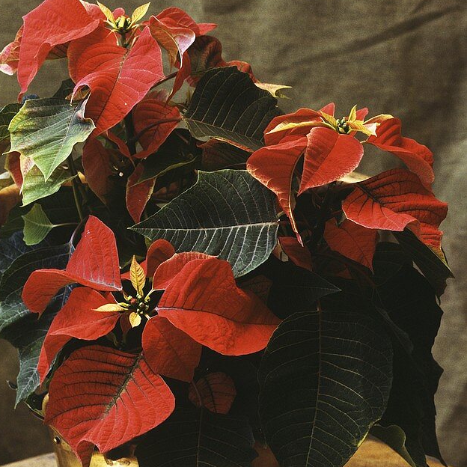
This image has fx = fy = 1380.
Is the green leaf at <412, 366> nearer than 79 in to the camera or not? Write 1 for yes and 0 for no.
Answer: 1
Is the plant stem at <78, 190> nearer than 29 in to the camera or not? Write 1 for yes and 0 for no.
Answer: 0
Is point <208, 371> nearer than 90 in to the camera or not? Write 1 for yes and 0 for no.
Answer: 1
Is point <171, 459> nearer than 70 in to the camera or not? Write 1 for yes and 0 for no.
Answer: 1
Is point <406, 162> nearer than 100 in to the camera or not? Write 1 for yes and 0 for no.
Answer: 1
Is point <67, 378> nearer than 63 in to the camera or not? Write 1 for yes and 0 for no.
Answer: 1
